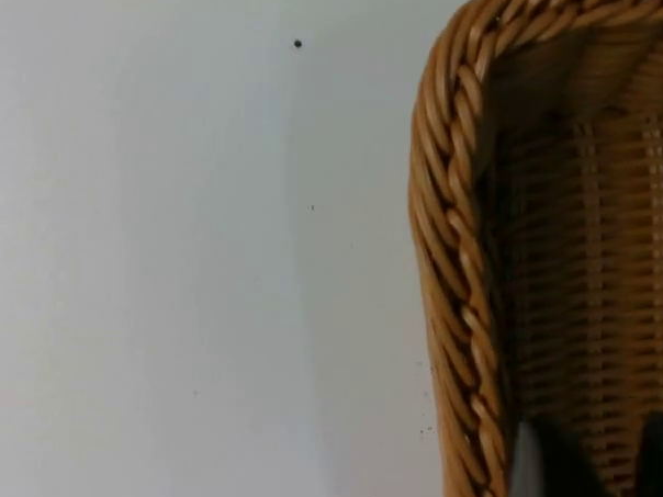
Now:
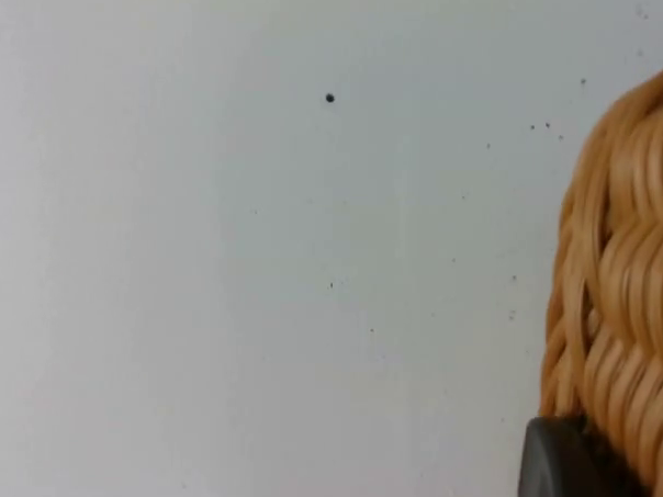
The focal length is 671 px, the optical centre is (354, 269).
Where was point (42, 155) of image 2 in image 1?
[36, 101]
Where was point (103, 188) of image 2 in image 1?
[93, 127]
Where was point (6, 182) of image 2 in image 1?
[7, 128]
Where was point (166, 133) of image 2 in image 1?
[144, 72]
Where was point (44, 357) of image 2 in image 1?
[57, 282]
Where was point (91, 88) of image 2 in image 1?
[74, 36]
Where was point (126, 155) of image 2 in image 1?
[111, 95]
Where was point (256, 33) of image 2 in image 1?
out of view
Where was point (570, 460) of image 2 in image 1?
on the gripper
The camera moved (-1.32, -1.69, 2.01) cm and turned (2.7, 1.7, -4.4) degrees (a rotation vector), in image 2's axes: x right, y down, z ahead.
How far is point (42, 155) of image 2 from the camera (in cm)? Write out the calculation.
In image 1: (36, 101)
Lens distortion: small
Without the rotation = (36, 101) rotated by (-2.7, -1.7, 4.4) degrees = (28, 107)
Parallax in y = 107 - 155 = -48 px
Pixels from centre = 107 - 269 = -162 px
Depth = (focal length * move down - pixels from centre * move ahead) / parallax = (671 * (-1.69) - (-162) * 2.01) / (-48) = (-1133.99 - (-325.62)) / (-48) = -808.37 / (-48) = 16.8 cm
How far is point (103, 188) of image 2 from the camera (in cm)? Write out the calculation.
In image 1: (93, 127)
Lens distortion: small
Without the rotation = (93, 127) rotated by (-2.7, -1.7, 4.4) degrees = (83, 138)
Parallax in y = 138 - 188 = -50 px
Pixels from centre = 138 - 269 = -131 px
Depth = (focal length * move down - pixels from centre * move ahead) / parallax = (671 * (-1.69) - (-131) * 2.01) / (-50) = (-1133.99 - (-263.31)) / (-50) = -870.68 / (-50) = 17.4 cm
